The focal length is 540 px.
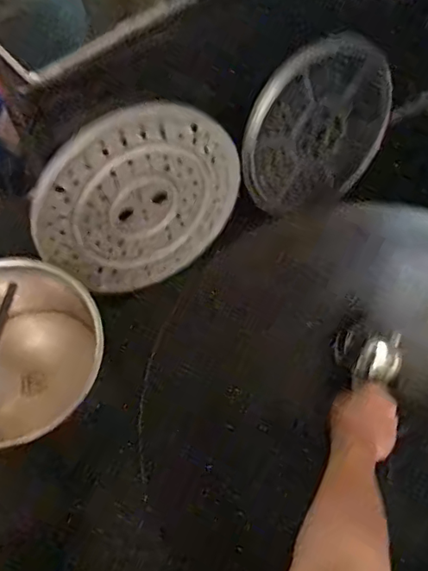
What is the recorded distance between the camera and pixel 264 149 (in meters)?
0.59

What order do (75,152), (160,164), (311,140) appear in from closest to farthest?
(75,152), (160,164), (311,140)

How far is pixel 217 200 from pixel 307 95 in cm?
14.8

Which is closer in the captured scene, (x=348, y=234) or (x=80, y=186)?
(x=80, y=186)

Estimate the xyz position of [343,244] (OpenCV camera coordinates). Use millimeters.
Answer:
(178, -56, 730)

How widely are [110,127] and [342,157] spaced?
31.3 centimetres

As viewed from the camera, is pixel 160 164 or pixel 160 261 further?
pixel 160 261

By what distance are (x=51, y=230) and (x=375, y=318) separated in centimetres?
42.9

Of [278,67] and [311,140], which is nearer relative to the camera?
[278,67]

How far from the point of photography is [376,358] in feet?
2.25

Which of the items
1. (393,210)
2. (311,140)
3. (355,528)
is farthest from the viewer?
(393,210)

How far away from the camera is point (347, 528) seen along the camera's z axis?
415 mm

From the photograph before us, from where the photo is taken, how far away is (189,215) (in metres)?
0.61

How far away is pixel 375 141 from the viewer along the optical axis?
67.5cm

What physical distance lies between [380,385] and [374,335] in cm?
6.6

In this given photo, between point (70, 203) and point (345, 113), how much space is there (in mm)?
334

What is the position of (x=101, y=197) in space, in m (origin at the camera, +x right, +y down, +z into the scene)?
(-0.109, -0.086, 0.524)

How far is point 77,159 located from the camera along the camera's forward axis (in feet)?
1.55

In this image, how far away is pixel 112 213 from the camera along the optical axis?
1.793ft

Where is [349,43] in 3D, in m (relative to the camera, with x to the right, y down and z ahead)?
(0.141, -0.251, 0.553)

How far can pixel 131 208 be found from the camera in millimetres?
558

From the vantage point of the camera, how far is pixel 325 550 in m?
0.41

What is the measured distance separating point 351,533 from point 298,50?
0.45 meters
